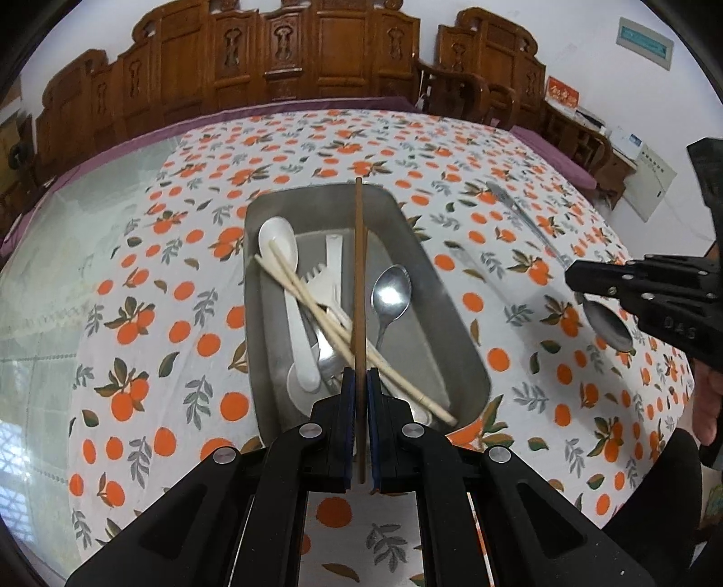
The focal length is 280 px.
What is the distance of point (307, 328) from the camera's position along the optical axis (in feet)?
0.63

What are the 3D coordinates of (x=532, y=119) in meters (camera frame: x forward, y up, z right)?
(1.077, 1.064, 0.970)

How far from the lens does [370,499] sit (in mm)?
141

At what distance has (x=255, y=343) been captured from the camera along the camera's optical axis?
157 millimetres

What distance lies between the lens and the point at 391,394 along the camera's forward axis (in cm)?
17.7

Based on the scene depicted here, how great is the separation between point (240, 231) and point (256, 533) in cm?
27.2

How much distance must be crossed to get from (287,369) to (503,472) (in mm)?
153

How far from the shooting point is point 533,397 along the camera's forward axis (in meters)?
0.19

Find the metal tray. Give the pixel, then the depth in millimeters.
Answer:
(457, 343), 166 millimeters

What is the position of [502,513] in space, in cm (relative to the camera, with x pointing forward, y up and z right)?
(4.7, -5.0, 3.4)

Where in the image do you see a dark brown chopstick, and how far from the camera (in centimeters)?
(358, 280), 16.9 centimeters

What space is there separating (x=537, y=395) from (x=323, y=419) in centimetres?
18.9

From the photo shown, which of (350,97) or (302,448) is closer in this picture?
(302,448)

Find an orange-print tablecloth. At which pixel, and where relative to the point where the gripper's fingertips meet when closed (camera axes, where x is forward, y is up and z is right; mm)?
(181, 280), offset (89, 60, -167)

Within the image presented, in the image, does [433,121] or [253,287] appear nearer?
[253,287]

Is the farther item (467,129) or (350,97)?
(350,97)

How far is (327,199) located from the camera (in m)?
0.23

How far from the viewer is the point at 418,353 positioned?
0.659 ft

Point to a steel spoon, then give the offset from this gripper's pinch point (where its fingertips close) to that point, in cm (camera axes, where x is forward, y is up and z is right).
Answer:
(390, 298), offset (7.4, 4.1, 2.2)

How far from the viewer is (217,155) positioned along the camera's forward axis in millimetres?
364

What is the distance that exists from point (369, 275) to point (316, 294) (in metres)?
0.06
